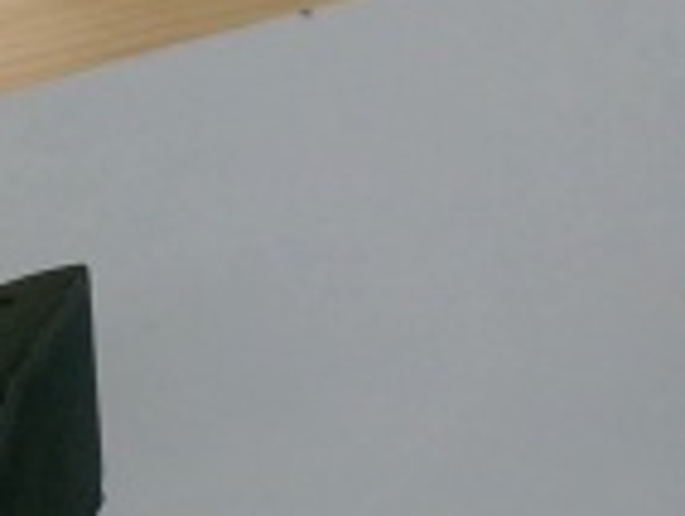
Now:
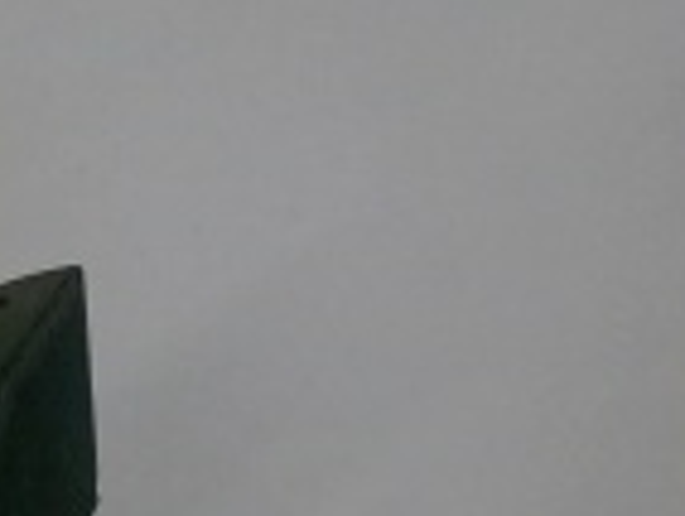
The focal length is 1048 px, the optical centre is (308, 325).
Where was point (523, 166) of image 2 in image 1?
out of view
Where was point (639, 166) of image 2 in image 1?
out of view
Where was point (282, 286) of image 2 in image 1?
out of view
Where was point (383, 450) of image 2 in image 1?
out of view
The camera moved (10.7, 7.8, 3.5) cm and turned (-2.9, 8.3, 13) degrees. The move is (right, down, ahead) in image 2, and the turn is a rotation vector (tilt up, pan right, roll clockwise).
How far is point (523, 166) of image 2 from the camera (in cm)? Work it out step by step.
In image 1: out of view, so can't triangulate
Depth ≈ 26.6 cm
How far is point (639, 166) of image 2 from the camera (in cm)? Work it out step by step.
In image 1: out of view, so can't triangulate
Depth ≈ 27.7 cm
